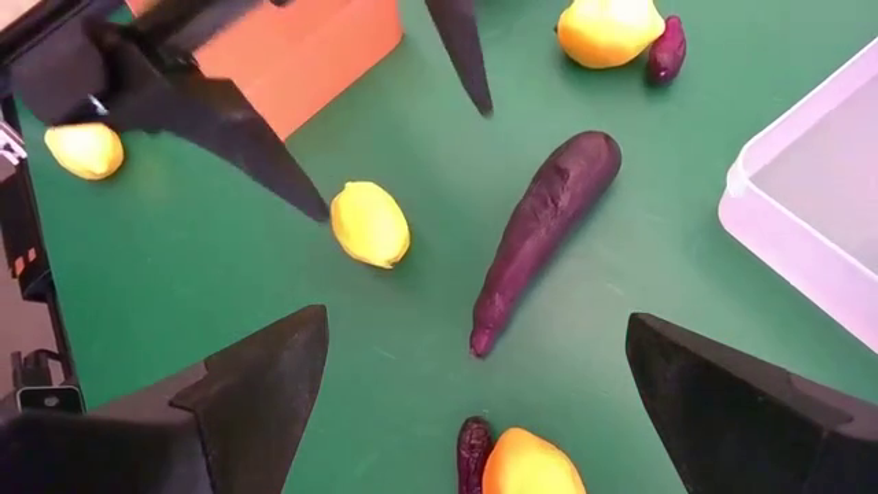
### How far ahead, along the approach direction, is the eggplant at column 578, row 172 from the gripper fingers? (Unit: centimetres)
It's 18.0 cm.

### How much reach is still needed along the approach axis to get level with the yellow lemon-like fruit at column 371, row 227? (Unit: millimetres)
188 mm or so.

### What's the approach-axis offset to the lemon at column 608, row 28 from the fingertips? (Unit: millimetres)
Approx. 239 mm.

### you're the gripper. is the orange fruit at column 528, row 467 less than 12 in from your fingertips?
Yes.

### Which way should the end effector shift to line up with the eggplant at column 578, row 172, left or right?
Confirmed: right.

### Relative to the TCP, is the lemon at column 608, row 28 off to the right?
Yes.

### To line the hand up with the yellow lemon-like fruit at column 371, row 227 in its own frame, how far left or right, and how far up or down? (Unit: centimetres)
It's 5.8 cm left and 3.5 cm down in the gripper's frame.

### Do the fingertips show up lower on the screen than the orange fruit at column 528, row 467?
No.

